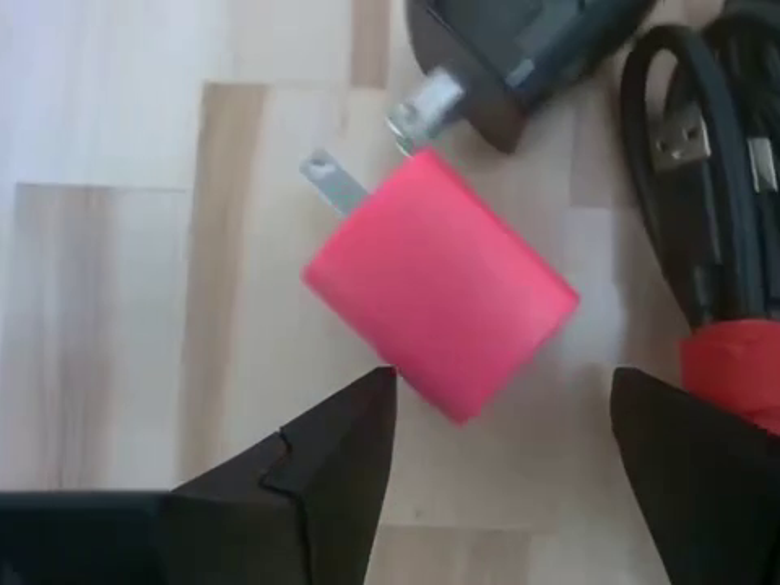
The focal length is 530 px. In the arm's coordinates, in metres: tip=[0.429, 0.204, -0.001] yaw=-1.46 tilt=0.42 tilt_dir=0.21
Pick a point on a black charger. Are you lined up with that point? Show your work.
Black charger: at (522, 47)
Where the gripper would land: (506, 385)
Gap right in the image ≈ 0.002 m
Gap up in the image ≈ 0.060 m
Image right, in the arm's axes = (cos(yaw), sin(yaw)) = (cos(-1.46), sin(-1.46)) = (0.111, -0.994)
Image up, in the arm's axes = (-sin(yaw), cos(yaw)) = (0.994, 0.111)
Move = gap right × image right + gap up × image up = 0.002 × (0.111, -0.994) + 0.060 × (0.994, 0.111) = (0.060, 0.005) m
New position = tip + move = (0.429, 0.204) + (0.060, 0.005) = (0.489, 0.209) m
Length of the move = √(0.060² + 0.005²) = 0.060 m
Lined up (within 0.02 m)? 0.060 ≥ 0.02, so no
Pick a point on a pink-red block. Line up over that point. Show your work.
Pink-red block: at (441, 309)
Where the gripper would land: (506, 385)
Gap right in the image ≈ -0.011 m
Gap up in the image ≈ 0.014 m
Image right, in the arm's axes = (cos(yaw), sin(yaw)) = (cos(-1.46), sin(-1.46)) = (0.111, -0.994)
Image up, in the arm's axes = (-sin(yaw), cos(yaw)) = (0.994, 0.111)
Move = gap right × image right + gap up × image up = -0.011 × (0.111, -0.994) + 0.014 × (0.994, 0.111) = (0.013, 0.012) m
New position = tip + move = (0.429, 0.204) + (0.013, 0.012) = (0.442, 0.216) m
Length of the move = √(0.013² + 0.012²) = 0.018 m
Lined up before moving (within 0.02 m)? 0.018 < 0.02, so yes
